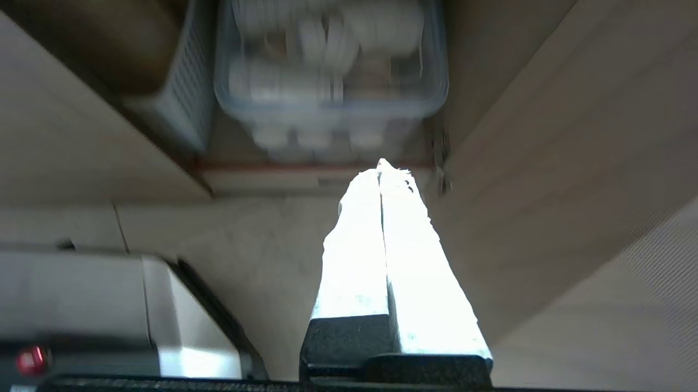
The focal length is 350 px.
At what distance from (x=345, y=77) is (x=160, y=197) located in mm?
408

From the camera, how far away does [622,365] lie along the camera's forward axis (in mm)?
245

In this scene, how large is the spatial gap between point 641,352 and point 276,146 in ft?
1.656

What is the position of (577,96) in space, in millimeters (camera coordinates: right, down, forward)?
(170, -76, 260)

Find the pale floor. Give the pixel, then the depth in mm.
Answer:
(257, 256), 682 mm

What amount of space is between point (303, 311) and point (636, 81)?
1.937ft

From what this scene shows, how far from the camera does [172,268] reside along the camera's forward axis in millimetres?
441

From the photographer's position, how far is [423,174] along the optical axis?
0.629m

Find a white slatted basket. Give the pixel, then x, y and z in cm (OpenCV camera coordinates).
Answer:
(186,92), at (-24.5, -15.7, 52.0)

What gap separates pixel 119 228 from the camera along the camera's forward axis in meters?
0.684

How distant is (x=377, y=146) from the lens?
1.937 ft

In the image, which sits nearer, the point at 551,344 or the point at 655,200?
the point at 655,200

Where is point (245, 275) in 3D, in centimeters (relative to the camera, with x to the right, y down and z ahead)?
(-20.2, 14.9, 67.0)

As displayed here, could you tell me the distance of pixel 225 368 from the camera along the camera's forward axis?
0.426 metres

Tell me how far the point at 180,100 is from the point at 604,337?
0.562 meters

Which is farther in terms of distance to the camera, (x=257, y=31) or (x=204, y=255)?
(x=204, y=255)

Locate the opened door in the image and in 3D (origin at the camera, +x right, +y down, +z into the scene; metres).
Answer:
(545, 179), at (0.173, -0.016, 0.311)

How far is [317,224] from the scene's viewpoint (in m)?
0.708

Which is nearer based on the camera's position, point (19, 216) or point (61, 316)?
point (61, 316)

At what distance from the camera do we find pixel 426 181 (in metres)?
0.645
